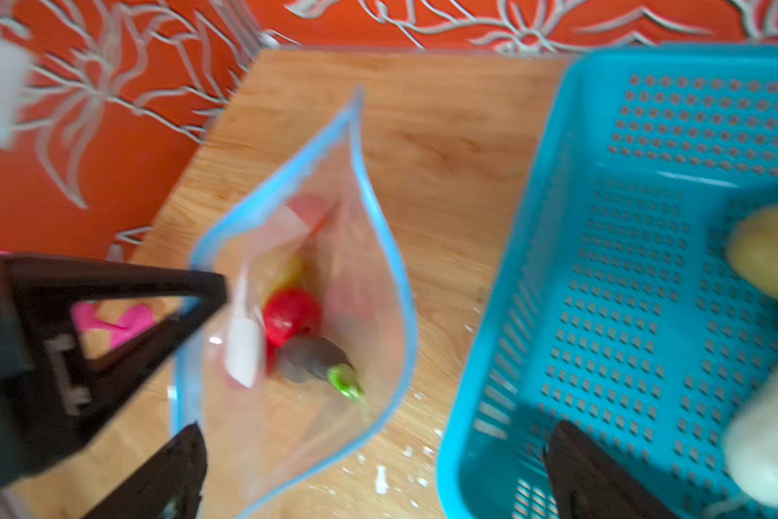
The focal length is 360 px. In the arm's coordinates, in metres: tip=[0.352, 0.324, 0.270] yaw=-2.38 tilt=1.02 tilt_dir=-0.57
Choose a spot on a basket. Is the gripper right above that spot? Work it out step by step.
Basket: at (629, 339)
Going straight down, the gripper lands at: (462, 443)
Error right in the picture ≈ 0.130 m
Error up in the picture ≈ 0.071 m
Picture right, in the arm's axes = (cos(yaw), sin(yaw)) = (cos(-2.38), sin(-2.38)) = (-0.724, -0.690)
Picture up, in the arm's axes = (-sin(yaw), cos(yaw)) = (0.690, -0.724)
Move = error right × picture right + error up × picture up = 0.130 × (-0.724, -0.690) + 0.071 × (0.690, -0.724) = (-0.045, -0.141) m
Target = tip + move = (0.352, 0.324) + (-0.045, -0.141) = (0.307, 0.183) m
Length of the move = √((-0.045)² + (-0.141)²) = 0.148 m
Lined up (within 0.02 m)? 0.148 ≥ 0.02, so no
